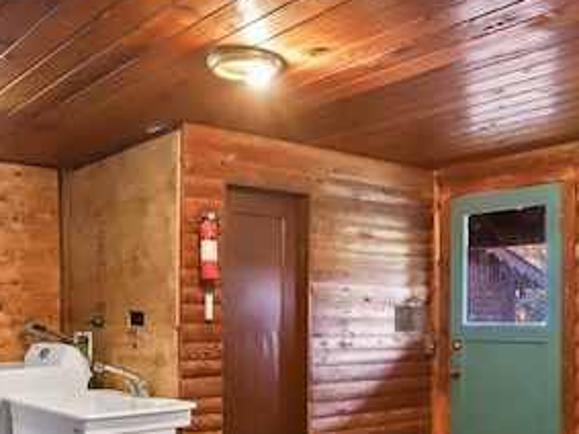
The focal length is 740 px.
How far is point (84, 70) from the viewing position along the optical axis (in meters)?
3.00

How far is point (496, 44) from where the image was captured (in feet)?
8.86

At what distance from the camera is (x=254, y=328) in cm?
412

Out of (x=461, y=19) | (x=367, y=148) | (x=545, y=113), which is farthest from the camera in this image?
(x=367, y=148)

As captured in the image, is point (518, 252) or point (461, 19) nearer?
point (461, 19)

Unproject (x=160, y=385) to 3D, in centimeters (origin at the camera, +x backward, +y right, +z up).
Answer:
(-385, -68, -89)

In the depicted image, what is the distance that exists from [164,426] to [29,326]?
1.70m

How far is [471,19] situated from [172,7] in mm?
957

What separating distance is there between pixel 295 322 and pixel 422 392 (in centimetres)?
111

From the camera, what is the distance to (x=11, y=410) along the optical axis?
12.8ft

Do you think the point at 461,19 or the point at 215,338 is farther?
the point at 215,338

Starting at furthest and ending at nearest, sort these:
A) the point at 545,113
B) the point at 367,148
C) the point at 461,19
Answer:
the point at 367,148
the point at 545,113
the point at 461,19

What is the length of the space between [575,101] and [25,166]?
3.35 meters

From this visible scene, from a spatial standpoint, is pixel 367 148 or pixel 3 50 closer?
pixel 3 50

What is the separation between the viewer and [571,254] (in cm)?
415

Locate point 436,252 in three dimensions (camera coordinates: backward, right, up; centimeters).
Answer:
(-494, 99, -25)

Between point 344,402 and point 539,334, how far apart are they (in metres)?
1.22

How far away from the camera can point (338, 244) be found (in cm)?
446

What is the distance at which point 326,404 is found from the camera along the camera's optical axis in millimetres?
4291

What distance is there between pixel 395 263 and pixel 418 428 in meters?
1.11

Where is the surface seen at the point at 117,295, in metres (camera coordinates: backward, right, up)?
(-4.27, -0.98, -0.46)

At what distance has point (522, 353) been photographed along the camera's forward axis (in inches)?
171

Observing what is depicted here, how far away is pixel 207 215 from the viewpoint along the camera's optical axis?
387cm
